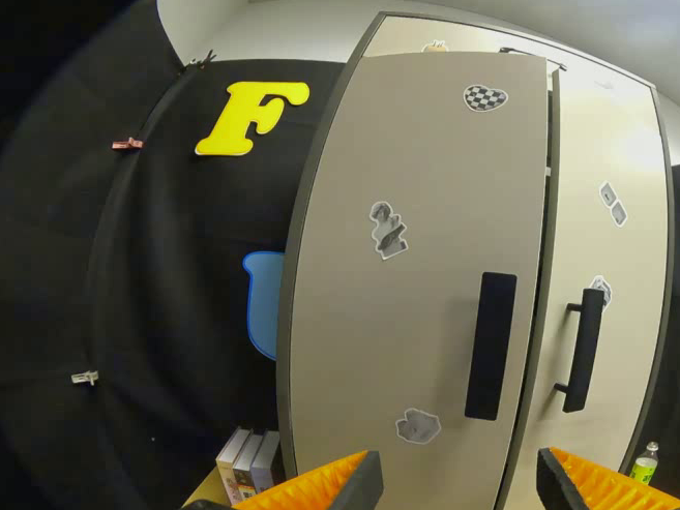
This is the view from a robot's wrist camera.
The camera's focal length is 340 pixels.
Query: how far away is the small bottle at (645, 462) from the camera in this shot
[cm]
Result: 39.8 cm, roughly.
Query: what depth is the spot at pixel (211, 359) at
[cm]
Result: Around 88.6 cm.
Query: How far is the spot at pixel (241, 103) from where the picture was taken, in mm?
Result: 956 mm from the camera.
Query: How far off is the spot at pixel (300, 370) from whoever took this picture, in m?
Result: 0.372 m.
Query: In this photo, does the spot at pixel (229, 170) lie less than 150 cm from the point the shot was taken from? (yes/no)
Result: Yes.
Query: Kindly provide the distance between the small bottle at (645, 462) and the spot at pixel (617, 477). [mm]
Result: Just about 877 mm.
